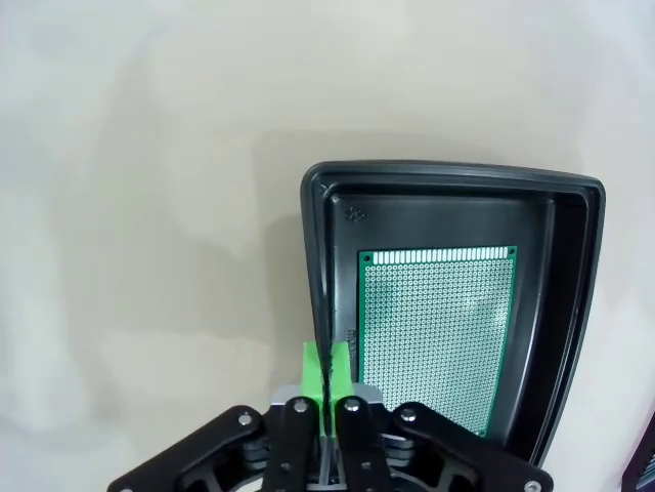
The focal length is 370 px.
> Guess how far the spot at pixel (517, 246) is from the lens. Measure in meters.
~0.154 metres
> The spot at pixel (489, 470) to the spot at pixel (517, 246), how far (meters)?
~0.109 metres
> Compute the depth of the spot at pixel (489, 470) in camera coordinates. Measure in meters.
~0.074 metres
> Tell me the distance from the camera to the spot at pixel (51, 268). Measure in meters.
~0.157 metres
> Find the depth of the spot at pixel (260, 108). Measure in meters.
~0.147 metres
